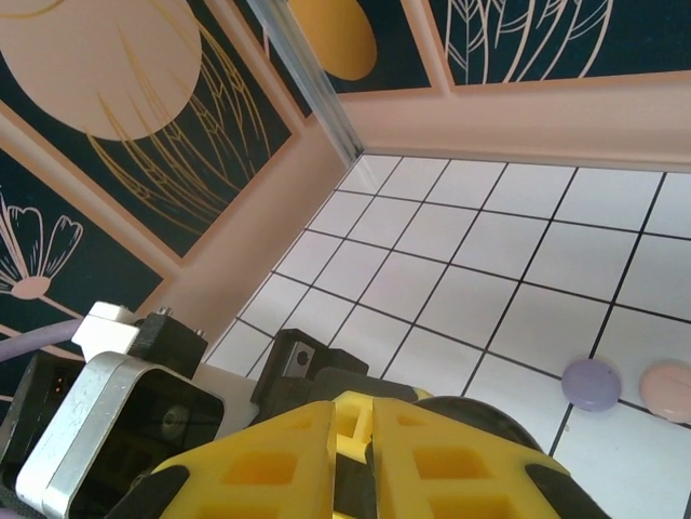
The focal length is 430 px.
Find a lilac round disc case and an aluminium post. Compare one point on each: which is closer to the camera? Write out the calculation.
Lilac round disc case: pixel (591, 384), depth ≈ 39.3 cm
Aluminium post: pixel (308, 81), depth ≈ 78.8 cm
Depths: 39.3 < 78.8
Answer: lilac round disc case
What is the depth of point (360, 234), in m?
0.707
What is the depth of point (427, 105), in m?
0.704
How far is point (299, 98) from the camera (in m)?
0.802
